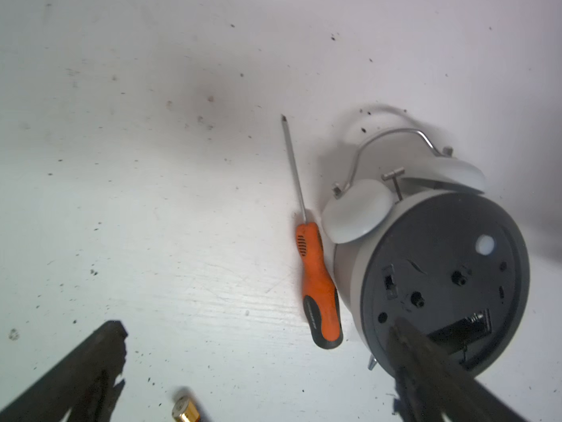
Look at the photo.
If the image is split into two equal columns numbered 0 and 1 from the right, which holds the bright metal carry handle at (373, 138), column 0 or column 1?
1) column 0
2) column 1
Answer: 1) column 0
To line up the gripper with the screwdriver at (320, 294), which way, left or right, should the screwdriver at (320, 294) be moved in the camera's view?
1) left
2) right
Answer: 1) left
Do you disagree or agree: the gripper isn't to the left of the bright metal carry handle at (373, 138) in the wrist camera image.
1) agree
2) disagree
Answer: 2) disagree
